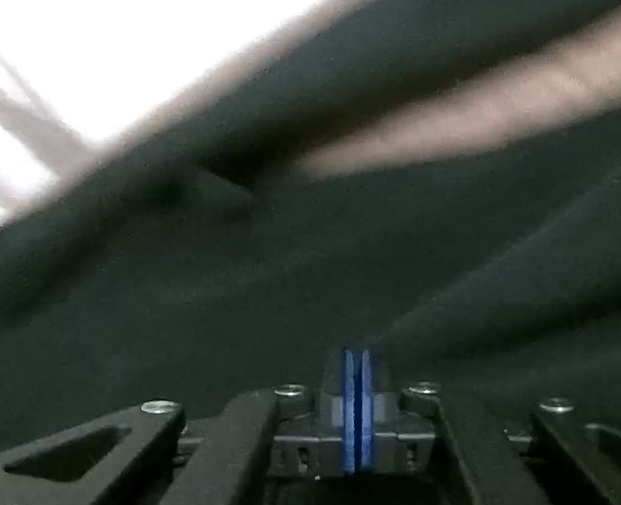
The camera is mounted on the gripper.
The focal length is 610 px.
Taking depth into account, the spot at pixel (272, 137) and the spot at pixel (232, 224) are 65 mm apart.
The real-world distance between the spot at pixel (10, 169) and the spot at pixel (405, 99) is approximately 755 mm.
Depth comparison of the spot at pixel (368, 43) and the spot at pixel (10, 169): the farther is the spot at pixel (10, 169).
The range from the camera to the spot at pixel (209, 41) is 793 mm.
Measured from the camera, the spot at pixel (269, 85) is 397 mm away.
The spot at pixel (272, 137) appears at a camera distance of 399 mm.
